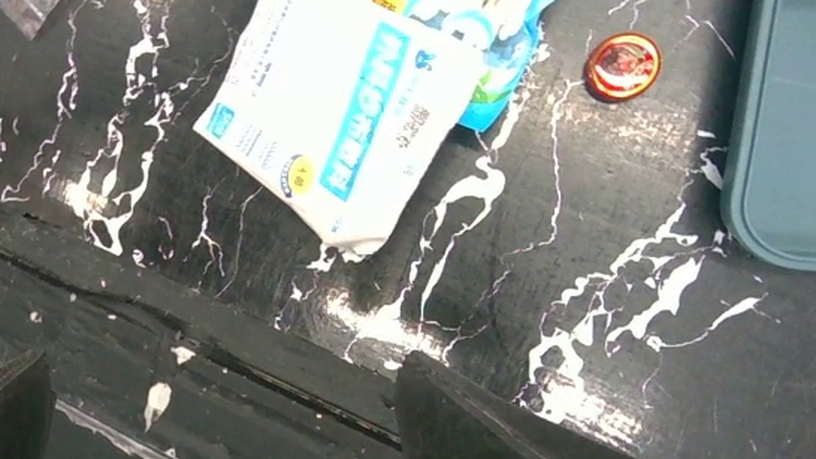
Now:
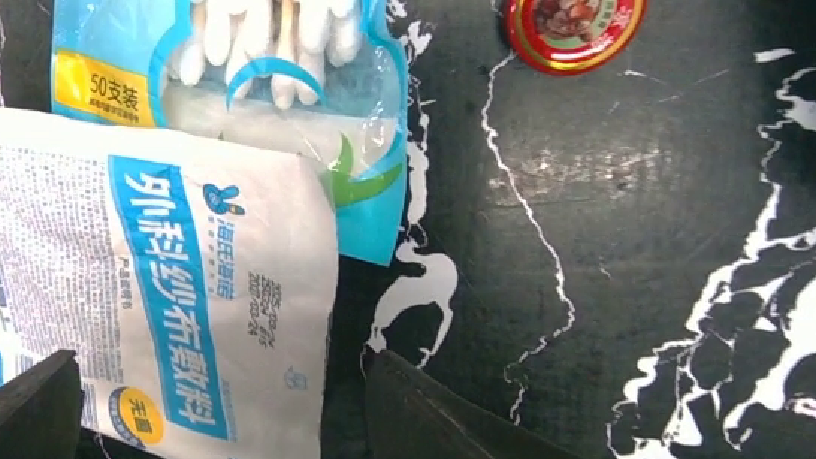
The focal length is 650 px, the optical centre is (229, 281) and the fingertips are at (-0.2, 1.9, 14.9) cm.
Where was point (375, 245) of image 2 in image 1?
[480, 124]
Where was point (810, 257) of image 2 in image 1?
[686, 251]
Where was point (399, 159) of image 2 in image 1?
[509, 90]
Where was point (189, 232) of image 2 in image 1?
[395, 74]
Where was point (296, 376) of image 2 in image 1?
[409, 169]
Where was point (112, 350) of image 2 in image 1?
[308, 131]
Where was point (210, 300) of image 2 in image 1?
[384, 115]
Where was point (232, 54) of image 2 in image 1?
[455, 9]
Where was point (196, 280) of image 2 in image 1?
[384, 102]
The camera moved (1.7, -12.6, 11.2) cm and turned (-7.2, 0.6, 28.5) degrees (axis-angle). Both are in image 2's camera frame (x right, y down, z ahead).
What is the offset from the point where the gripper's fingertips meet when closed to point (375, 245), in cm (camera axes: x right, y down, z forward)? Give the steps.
Same point in image 1: (480, 124)
Lens distortion: small
Without the rotation = (480, 124) rotated by (7.2, -0.6, -28.5) degrees = (354, -68)
Disparity in y = -68 − 245 = -313 px
Pixels from centre = -68 − 281 = -349 px
Depth = (focal length × move down − pixels from centre × move ahead) ÷ disparity = (650 × (-12.6) − (-349) × 11.2) ÷ (-313) = (-8190 − (-3908.8)) ÷ (-313) = -4281.2 ÷ (-313) = 13.7 cm
Right of the camera = (x − centre x) × depth ÷ focal length = (375 − 229) × 13.7 ÷ 650 = 3.1 cm
Down from the camera = (y − centre y) × depth ÷ focal length = (245 − 281) × 13.7 ÷ 650 = -0.8 cm
Offset = (right, down, depth) − fingertips = (3.1, -0.8, 13.7) − (-0.2, 1.9, 14.9) = (3.3, -2.7, -1.2) cm
Between the fingers? no
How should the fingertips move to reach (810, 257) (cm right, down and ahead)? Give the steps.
Same point in image 1: (686, 251)
Lens distortion: small
Without the rotation = (686, 251) rotated by (7.2, -0.6, -28.5) degrees = (600, -49)
Disparity in y = -49 − 257 = -306 px
Pixels from centre = -49 − 281 = -330 px
Depth = (focal length × move down − pixels from centre × move ahead) ÷ disparity = (650 × (-12.6) − (-330) × 11.2) ÷ (-306) = (-8190 − (-3696)) ÷ (-306) = -4494 ÷ (-306) = 14.7 cm
Right of the camera ≈ 13.3 cm
Down from the camera ≈ -0.5 cm
Offset = (right, down, depth) − fingertips = (13.3, -0.5, 14.7) − (-0.2, 1.9, 14.9) = (13.5, -2.4, -0.2) cm
Between the fingers? no
